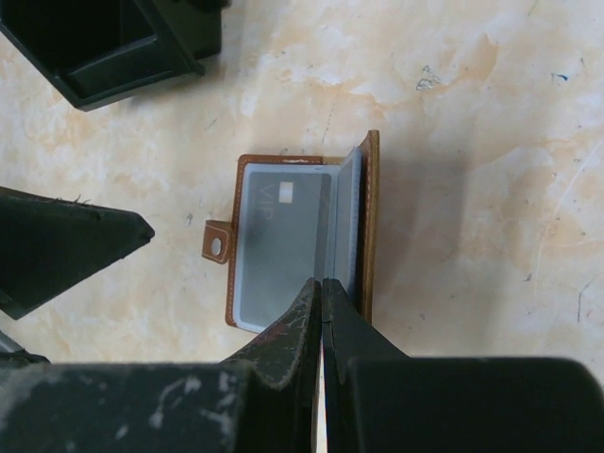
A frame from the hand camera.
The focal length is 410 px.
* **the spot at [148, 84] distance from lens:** 25.6 centimeters
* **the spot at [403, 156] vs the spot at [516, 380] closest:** the spot at [516, 380]
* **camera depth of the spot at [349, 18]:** 21.6 centimeters
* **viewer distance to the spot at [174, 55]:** 23.2 centimeters
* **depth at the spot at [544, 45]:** 16.4 centimeters
